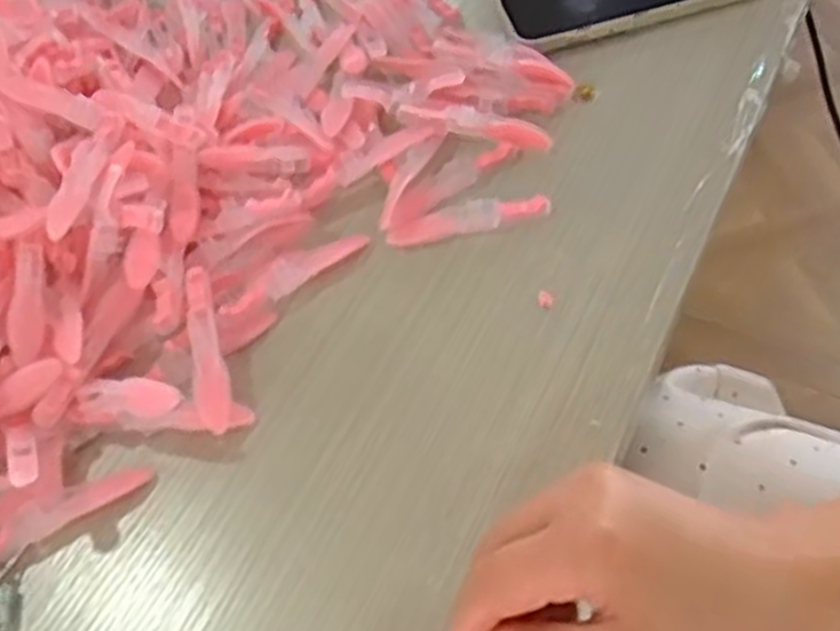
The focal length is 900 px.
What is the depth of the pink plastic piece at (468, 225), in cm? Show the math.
Edge pixels: (386, 235), (550, 202)
Actual size ≈ 7.9 cm
Size in pixels = sqrt((550 - 386)^2 + (235 - 202)^2) = 167 px
Depth = focal length * actual size / size in pixels = 900 * 7.9 / 167 = 42.6 cm
